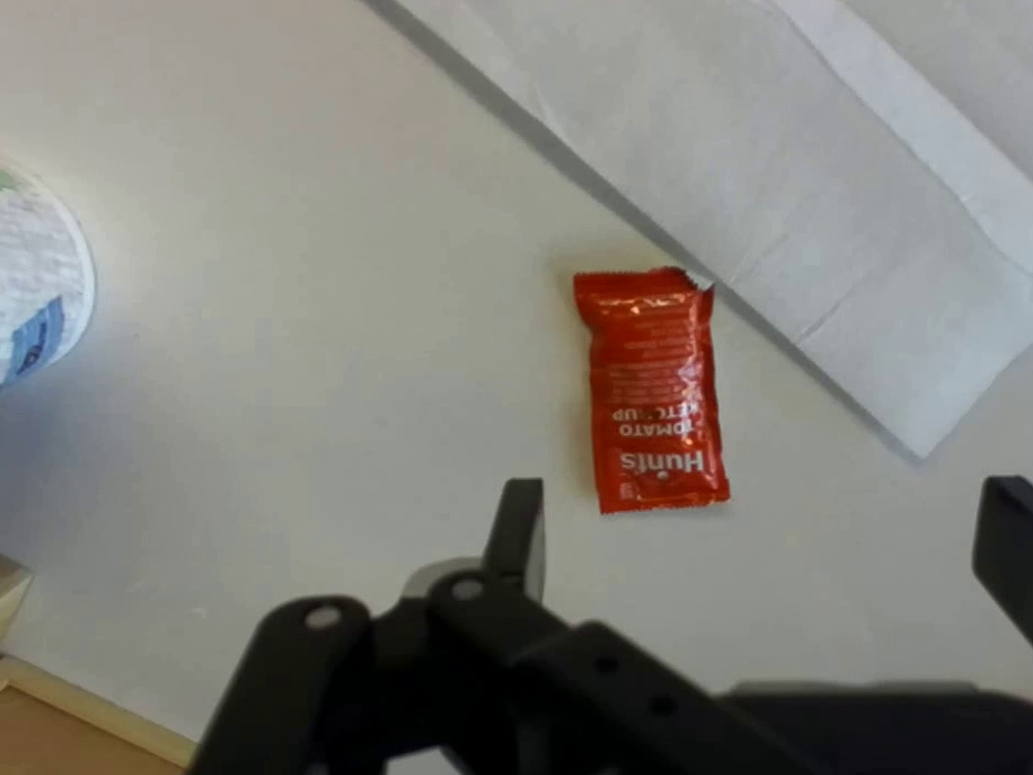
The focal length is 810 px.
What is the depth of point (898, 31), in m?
0.20
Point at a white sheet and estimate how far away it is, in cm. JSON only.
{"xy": [841, 199], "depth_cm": 21.4}
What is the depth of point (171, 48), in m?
0.20
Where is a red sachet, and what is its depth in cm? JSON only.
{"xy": [658, 392], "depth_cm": 22.2}
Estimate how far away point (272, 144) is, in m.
0.21
